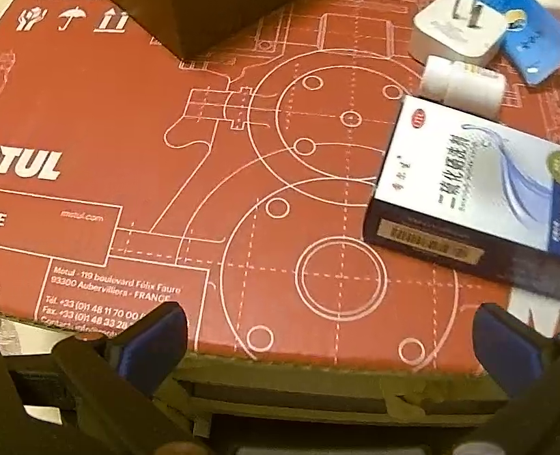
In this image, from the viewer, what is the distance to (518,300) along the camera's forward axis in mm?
225

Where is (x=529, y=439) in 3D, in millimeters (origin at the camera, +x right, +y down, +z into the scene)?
(34, 31, 62)

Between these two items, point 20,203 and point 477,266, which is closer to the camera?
point 477,266

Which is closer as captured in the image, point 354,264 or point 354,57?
point 354,264

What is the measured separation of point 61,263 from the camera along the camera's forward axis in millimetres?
234

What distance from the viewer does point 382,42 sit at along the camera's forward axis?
30.7 cm

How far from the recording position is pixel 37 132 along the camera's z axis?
27.2 cm

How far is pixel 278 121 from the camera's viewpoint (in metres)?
0.275

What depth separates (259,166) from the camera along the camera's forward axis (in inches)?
10.29

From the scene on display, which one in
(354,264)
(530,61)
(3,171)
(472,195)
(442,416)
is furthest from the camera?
(442,416)

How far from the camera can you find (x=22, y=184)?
255mm

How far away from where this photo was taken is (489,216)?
201mm

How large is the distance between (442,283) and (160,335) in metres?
0.148

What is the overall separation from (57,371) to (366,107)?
232mm

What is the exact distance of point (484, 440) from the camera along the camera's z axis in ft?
0.208

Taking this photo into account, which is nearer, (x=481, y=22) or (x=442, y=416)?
(x=481, y=22)

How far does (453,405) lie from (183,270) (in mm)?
470

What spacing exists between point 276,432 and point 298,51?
745 mm

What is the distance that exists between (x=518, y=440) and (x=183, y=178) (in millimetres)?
219

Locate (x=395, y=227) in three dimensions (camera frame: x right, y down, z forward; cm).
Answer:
(5.0, 0.0, 21.9)

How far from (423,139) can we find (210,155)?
11.0 centimetres

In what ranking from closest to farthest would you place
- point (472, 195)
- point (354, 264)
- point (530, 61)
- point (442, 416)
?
point (472, 195)
point (354, 264)
point (530, 61)
point (442, 416)

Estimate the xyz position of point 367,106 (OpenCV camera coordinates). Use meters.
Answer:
(0.049, -0.069, 0.280)
